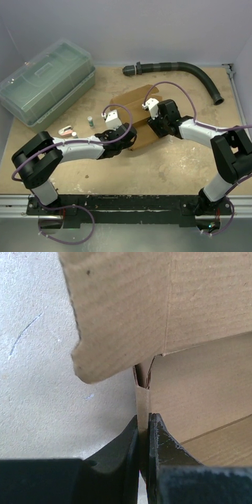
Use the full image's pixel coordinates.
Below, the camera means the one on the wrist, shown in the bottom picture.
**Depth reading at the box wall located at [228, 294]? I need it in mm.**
approx. 99 mm

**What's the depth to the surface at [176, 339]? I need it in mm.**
approx. 103 mm

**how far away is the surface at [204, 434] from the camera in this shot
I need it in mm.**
approx. 189 mm

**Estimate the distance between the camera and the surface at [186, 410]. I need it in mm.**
approx. 179 mm

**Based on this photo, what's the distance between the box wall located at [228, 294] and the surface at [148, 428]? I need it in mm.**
approx. 79 mm

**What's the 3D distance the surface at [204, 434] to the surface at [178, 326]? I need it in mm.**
approx. 123 mm

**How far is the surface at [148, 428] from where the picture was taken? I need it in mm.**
approx. 122 mm

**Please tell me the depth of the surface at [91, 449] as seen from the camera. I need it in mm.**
approx. 173 mm

